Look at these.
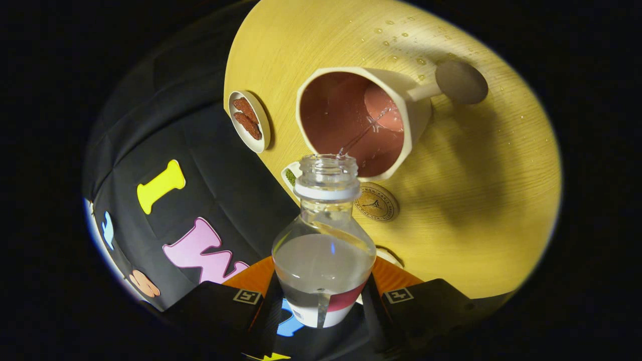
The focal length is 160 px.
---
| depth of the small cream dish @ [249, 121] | 371 millimetres |
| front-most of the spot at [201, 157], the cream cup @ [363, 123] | the cream cup @ [363, 123] |
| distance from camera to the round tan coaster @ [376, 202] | 281 millimetres |
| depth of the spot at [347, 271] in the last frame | 79 millimetres |
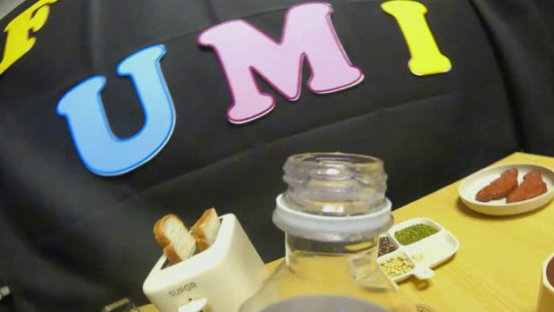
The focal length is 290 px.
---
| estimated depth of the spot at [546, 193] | 345 millimetres |
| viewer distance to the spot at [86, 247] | 573 millimetres |
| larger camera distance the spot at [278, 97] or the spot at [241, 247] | the spot at [278, 97] |
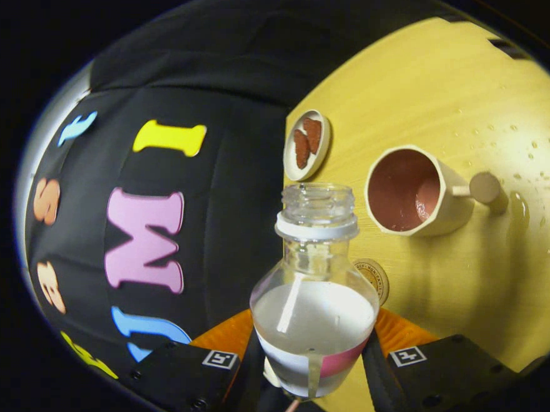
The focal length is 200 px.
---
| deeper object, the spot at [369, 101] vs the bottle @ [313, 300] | the spot at [369, 101] |
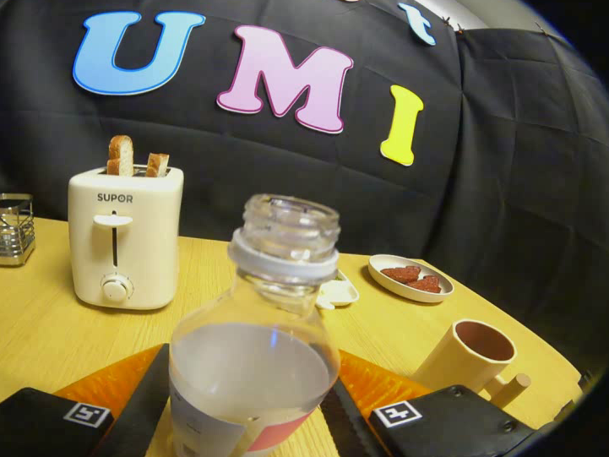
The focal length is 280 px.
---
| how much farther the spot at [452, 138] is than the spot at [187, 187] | 432 millimetres |
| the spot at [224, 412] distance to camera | 73 millimetres |
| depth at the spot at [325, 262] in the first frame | 79 millimetres |
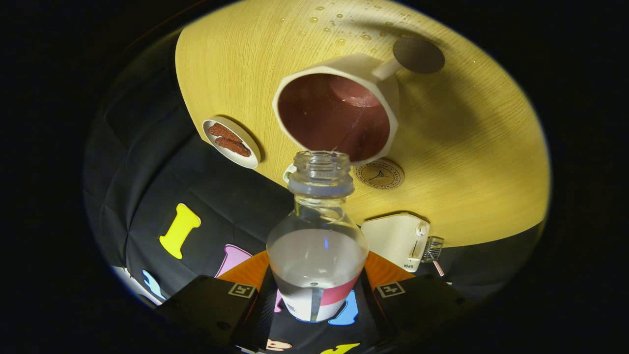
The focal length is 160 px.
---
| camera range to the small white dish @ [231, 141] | 378 millimetres |
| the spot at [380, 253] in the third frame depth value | 281 millimetres |
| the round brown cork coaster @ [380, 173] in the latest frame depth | 281 millimetres |
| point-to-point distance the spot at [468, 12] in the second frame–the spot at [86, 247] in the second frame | 1452 millimetres |
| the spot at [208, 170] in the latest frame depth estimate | 631 millimetres |
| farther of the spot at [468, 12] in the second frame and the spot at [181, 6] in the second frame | the spot at [468, 12] in the second frame |
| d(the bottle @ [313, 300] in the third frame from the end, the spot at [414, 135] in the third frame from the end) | 296 millimetres |
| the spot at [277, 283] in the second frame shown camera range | 87 millimetres |
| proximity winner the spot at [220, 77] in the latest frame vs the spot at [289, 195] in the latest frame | the spot at [220, 77] in the latest frame |
